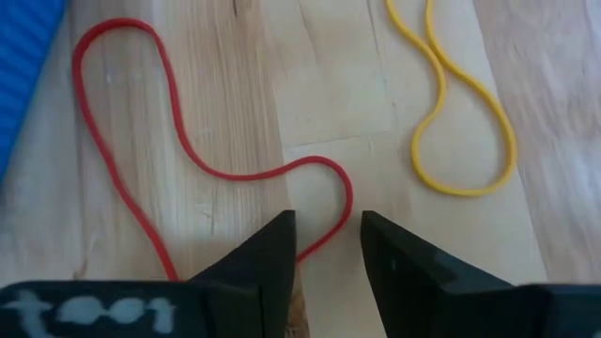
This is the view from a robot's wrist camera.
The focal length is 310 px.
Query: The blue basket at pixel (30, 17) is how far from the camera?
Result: 10.5 centimeters
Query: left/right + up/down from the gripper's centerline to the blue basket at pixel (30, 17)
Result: left by 10.5 centimeters / up by 7.0 centimeters
